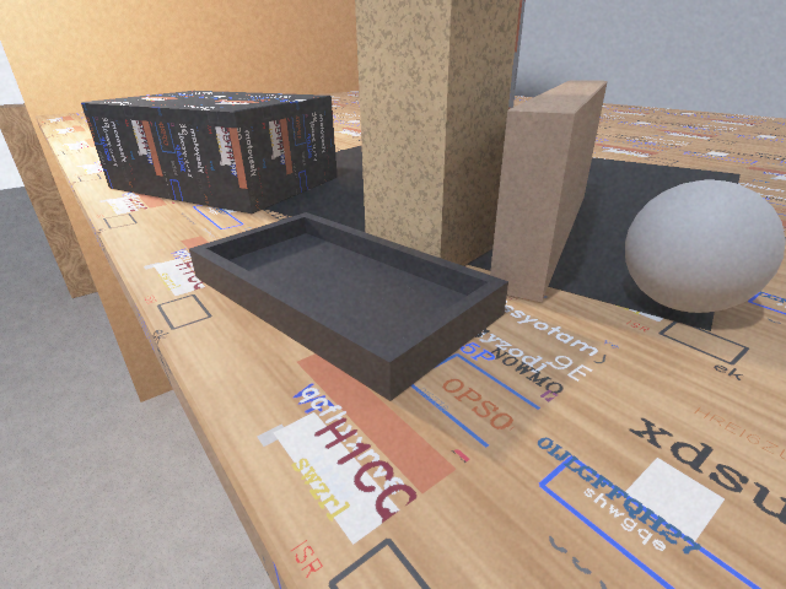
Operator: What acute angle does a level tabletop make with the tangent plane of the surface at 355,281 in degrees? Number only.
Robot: 0
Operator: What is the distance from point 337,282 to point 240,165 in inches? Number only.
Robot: 6.9
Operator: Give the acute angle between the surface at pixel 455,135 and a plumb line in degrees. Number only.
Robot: 0
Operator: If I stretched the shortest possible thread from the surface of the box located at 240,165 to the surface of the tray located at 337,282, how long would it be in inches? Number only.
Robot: 3.1
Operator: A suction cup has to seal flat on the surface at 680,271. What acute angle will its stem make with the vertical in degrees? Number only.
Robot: 88
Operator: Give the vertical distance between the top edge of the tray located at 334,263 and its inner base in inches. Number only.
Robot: 0.5
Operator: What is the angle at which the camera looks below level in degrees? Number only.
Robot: 29
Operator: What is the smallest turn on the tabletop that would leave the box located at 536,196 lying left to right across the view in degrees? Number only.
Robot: 64
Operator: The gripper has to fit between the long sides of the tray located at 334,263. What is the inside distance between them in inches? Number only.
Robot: 2.9
